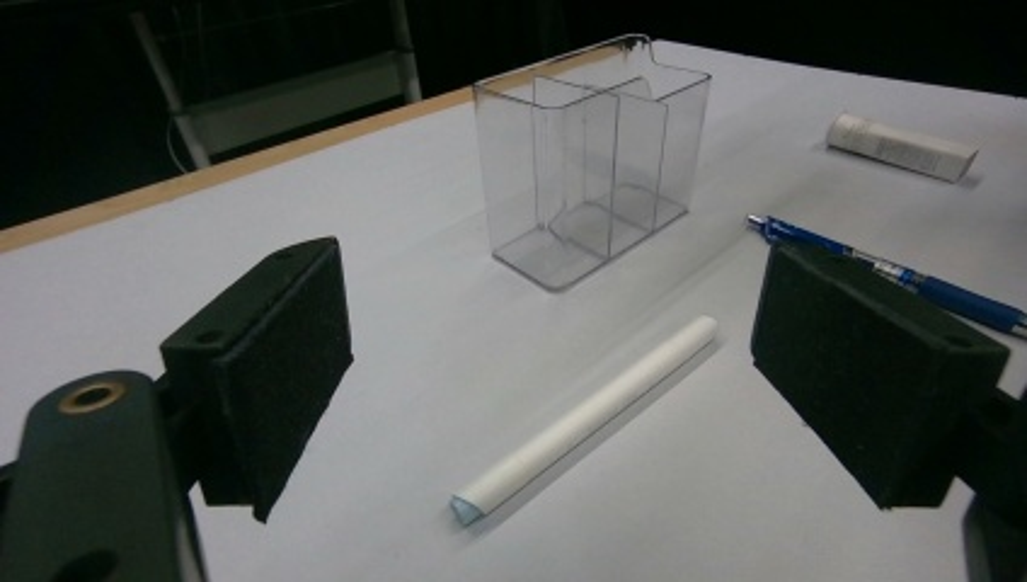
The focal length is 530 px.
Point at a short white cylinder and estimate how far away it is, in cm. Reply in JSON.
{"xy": [902, 146], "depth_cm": 36.5}
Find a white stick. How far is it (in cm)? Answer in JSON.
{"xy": [587, 418], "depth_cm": 21.2}
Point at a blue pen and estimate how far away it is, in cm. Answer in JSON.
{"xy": [960, 301], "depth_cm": 24.9}
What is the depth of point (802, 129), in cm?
43.7
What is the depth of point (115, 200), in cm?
46.4
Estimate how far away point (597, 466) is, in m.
0.204
